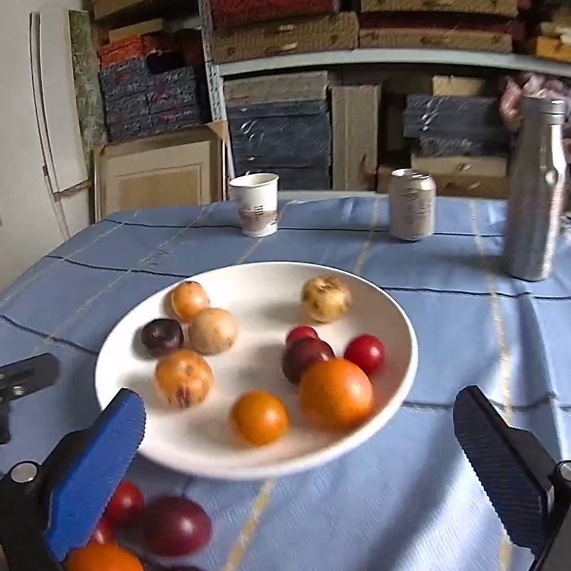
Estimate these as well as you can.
Input: need width of the paper cup
Reply in plain English.
Output: Side to side, the width of the paper cup is about 6.2 centimeters.
Input: Work out how far the paper cup is from the camera's viewpoint. Reply in plain English.
Output: The distance between the lens and the paper cup is 55.0 centimeters.
Input: Can you see whether the silver bottle or the blue checked tablecloth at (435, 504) is farther from the camera? Reply in plain English.
Output: As for the silver bottle and the blue checked tablecloth, the farther away is the silver bottle.
Input: Length of the paper cup? Reply in plain English.
Output: In the real world, the longest dimension of the paper cup is about 10.1 centimeters.
